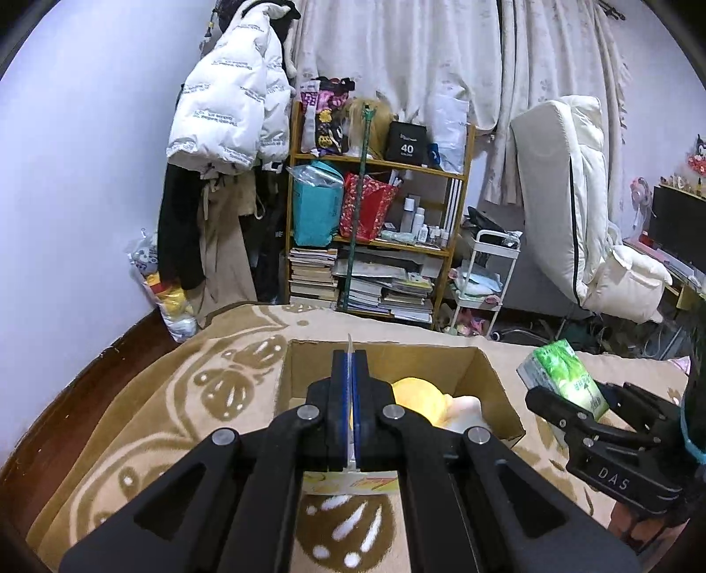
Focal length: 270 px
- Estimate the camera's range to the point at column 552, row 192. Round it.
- 28 in
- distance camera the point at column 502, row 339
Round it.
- 48 in
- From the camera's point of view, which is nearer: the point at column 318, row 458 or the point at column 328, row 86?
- the point at column 318, row 458
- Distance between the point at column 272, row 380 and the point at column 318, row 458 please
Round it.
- 14 in
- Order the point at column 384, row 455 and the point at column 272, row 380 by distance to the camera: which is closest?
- the point at column 384, row 455
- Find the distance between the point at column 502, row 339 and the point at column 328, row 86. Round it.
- 54 in
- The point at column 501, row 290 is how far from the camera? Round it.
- 38 in
